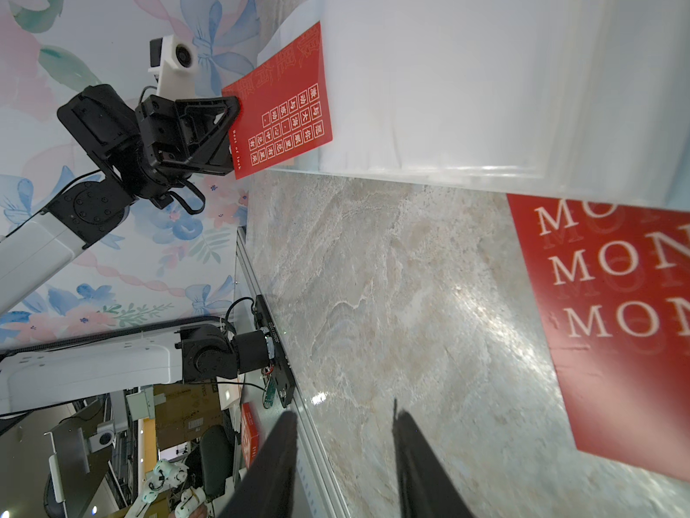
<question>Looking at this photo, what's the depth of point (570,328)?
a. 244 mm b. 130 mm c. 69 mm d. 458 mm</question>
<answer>b.</answer>
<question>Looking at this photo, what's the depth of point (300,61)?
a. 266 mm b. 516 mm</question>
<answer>a.</answer>
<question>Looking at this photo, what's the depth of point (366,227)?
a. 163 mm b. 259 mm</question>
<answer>b.</answer>
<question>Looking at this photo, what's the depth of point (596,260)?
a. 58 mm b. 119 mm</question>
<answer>b.</answer>
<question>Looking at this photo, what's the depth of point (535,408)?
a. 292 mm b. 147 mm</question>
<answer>b.</answer>
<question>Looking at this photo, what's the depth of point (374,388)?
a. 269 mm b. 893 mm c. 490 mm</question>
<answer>a.</answer>
